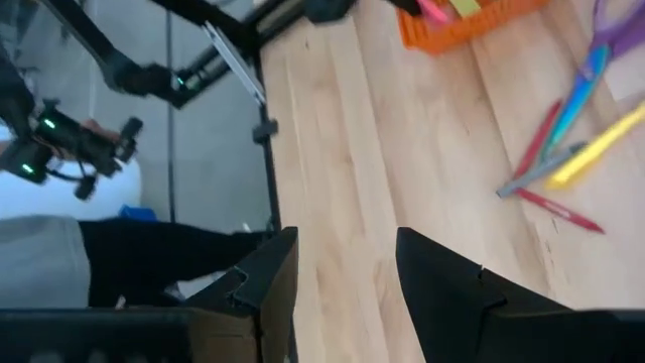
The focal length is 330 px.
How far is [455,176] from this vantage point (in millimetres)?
370

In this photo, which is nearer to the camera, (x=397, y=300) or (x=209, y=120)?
(x=397, y=300)

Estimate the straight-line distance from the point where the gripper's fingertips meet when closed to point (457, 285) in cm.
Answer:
4.4

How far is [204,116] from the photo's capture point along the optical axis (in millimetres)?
2154

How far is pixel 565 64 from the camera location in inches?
12.48

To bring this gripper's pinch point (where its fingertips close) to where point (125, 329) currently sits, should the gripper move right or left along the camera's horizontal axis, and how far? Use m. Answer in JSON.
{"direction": "left", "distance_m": 0.031}

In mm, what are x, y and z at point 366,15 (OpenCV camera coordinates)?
(69, -245, 473)

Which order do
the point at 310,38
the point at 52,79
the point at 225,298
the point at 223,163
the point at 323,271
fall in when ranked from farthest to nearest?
1. the point at 52,79
2. the point at 223,163
3. the point at 310,38
4. the point at 323,271
5. the point at 225,298

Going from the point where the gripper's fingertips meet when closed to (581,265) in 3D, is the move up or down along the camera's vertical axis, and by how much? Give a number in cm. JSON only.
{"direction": "down", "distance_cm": 5.5}

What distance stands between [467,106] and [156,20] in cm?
307.1

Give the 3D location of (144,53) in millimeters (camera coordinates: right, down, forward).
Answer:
(-1496, -1118, 2780)

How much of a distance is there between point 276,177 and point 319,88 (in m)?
0.162

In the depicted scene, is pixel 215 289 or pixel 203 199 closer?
pixel 215 289

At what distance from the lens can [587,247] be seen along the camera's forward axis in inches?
11.48

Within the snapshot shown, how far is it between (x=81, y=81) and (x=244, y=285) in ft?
15.641

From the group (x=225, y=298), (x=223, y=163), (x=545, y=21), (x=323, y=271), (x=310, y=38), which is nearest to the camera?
(x=225, y=298)

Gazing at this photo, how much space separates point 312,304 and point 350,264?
0.087 m

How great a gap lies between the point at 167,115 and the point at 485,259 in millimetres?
2560

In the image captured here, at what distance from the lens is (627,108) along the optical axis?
0.938 ft

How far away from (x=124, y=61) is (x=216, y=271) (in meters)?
0.557

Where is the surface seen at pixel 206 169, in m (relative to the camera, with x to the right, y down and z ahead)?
(-0.714, -0.091, 2.065)

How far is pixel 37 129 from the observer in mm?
461

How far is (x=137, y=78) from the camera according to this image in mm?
625

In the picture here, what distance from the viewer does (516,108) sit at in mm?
340

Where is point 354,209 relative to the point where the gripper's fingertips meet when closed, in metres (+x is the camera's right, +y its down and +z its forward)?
(0.038, 0.016, 0.338)

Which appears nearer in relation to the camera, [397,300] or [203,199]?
[397,300]

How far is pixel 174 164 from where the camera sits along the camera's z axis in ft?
7.564
